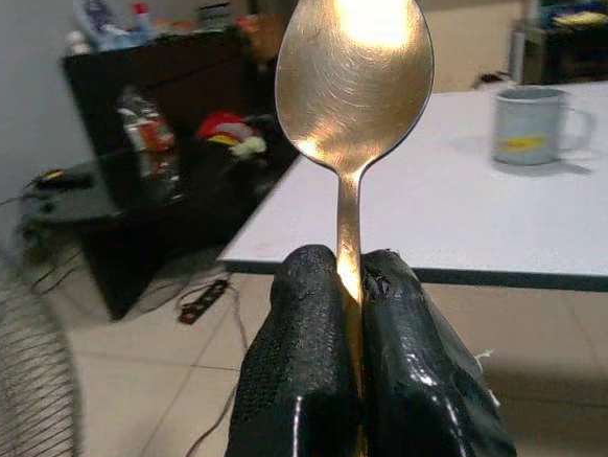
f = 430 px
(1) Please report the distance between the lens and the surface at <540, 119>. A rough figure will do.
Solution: roughly 457 millimeters
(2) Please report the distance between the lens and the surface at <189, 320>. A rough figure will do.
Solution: roughly 1226 millimeters
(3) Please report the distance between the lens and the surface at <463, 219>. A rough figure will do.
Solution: roughly 395 millimeters
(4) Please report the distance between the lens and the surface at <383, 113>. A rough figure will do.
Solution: roughly 115 millimeters
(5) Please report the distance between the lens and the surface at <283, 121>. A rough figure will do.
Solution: roughly 126 millimeters
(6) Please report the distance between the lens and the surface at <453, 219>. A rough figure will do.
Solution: roughly 397 millimeters
